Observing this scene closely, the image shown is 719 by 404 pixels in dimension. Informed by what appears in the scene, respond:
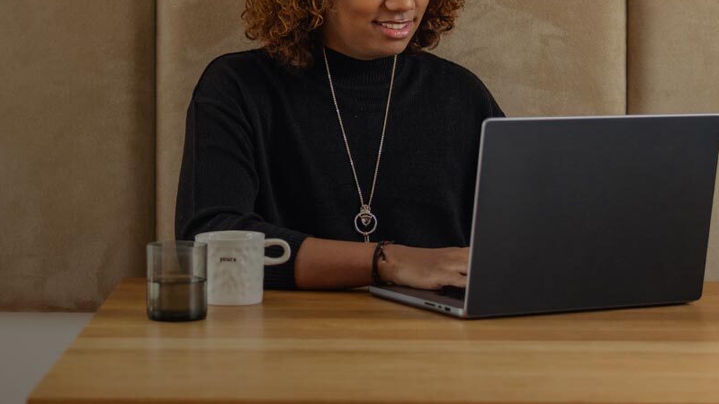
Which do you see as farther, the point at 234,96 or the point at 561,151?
the point at 234,96

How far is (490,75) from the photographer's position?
2.15 meters

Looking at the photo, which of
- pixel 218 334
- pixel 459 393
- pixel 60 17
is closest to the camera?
pixel 459 393

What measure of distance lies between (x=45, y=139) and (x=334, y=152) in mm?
629

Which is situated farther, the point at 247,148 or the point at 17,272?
the point at 17,272

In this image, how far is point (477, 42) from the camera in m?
2.14

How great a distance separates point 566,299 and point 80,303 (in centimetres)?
115

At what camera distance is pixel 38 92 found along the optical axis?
2133 mm

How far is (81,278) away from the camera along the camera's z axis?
2.15 meters

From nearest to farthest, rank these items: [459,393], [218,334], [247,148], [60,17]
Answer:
[459,393] < [218,334] < [247,148] < [60,17]

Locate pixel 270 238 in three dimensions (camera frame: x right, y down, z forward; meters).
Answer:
(-0.12, 0.05, 1.47)

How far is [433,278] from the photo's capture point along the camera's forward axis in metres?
1.40

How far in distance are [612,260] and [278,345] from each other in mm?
435

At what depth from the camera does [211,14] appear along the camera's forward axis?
6.96 ft

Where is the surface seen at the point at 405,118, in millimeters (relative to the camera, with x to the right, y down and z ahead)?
(76, -139, 1885)

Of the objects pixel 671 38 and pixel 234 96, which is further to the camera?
pixel 671 38

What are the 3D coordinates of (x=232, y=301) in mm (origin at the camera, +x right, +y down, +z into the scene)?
(-152, 119, 1350)

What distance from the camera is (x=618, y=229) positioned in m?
1.31

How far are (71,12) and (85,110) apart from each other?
0.19 meters

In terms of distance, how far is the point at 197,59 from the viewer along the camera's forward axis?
212cm

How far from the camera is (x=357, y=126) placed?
1855mm

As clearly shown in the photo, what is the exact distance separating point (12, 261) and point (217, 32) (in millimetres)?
583

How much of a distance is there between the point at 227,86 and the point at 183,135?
1.15ft
